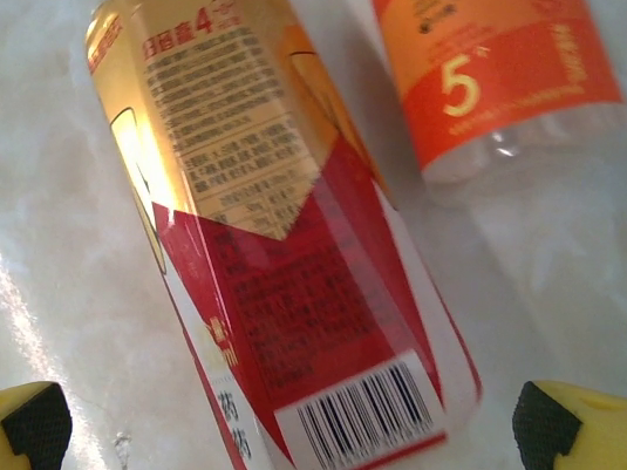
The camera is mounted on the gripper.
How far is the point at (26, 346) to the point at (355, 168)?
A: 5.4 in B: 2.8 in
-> A
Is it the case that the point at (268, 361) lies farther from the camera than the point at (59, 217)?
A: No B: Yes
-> A
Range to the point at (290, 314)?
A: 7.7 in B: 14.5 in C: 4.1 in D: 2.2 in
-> C
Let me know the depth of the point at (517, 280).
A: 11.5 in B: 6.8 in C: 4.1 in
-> B
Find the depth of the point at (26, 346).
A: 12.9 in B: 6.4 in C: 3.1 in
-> B
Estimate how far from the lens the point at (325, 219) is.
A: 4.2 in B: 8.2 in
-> A
